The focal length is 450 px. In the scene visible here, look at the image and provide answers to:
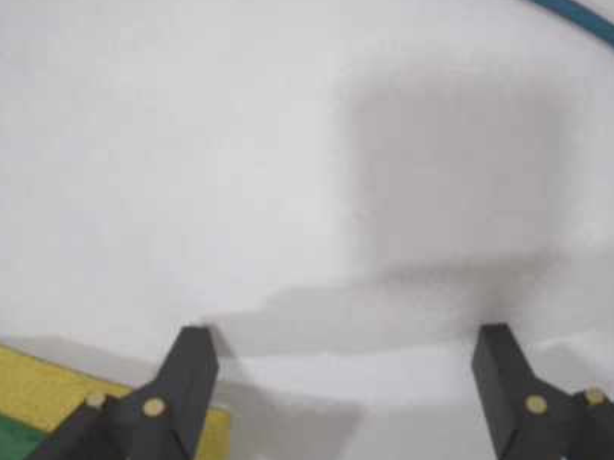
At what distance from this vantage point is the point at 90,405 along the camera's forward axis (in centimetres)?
8.8

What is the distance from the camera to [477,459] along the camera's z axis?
15.6cm

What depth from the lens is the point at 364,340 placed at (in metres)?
0.121

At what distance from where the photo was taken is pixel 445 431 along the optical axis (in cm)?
14.5

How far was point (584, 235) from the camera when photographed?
0.330 ft

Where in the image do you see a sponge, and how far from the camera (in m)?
(35, 398), 0.121 m

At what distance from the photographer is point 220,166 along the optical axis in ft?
0.314

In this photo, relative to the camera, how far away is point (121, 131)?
92 mm
